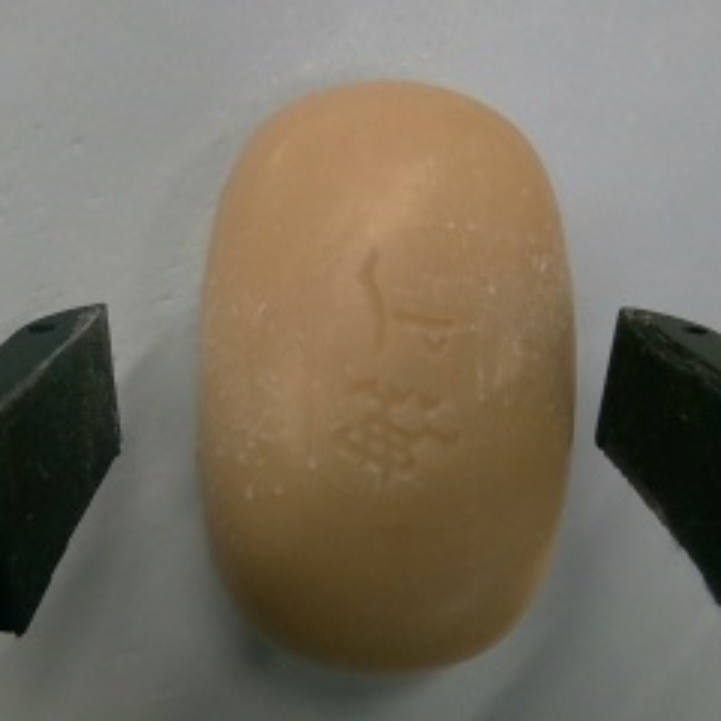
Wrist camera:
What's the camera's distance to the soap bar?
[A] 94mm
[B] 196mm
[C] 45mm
A
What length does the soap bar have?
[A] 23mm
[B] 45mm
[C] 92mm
C
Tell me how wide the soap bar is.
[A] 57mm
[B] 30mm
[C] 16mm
A
